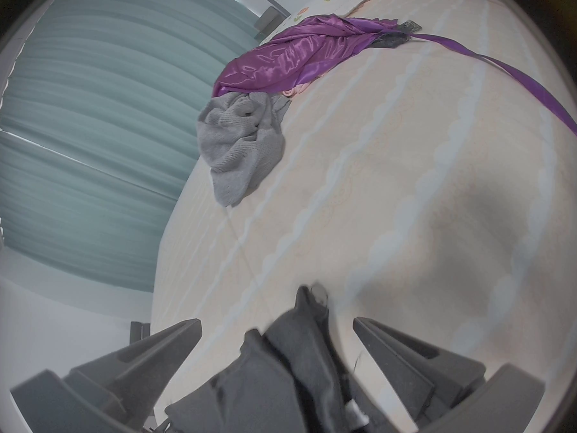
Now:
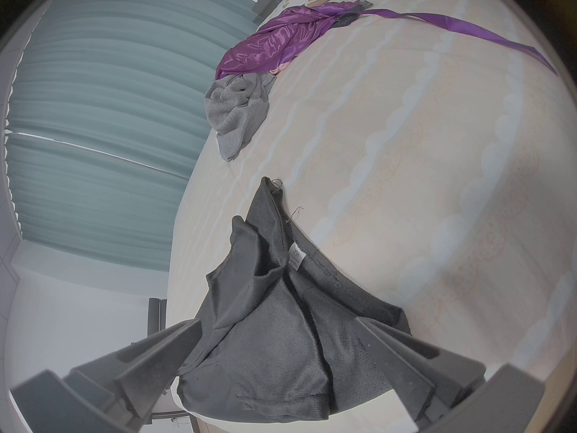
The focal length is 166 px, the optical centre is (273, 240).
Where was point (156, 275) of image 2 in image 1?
[139, 298]
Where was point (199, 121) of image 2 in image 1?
[190, 139]
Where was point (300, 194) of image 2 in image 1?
hidden
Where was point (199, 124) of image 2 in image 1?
[190, 143]
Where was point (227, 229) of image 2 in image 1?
[228, 314]
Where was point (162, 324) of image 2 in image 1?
hidden
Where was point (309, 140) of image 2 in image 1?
[379, 236]
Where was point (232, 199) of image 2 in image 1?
[233, 270]
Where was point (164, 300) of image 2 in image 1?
[147, 324]
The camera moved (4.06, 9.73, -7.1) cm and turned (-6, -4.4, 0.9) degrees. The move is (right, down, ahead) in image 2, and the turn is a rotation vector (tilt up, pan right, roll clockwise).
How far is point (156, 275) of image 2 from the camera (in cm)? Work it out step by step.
Match in image 1: (139, 298)
Lens distortion: too large to triangulate
Depth by eye ~ 219.8 cm
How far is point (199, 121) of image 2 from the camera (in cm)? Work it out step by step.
Match in image 1: (190, 139)
Lens distortion: too large to triangulate
Depth by eye ~ 117.1 cm
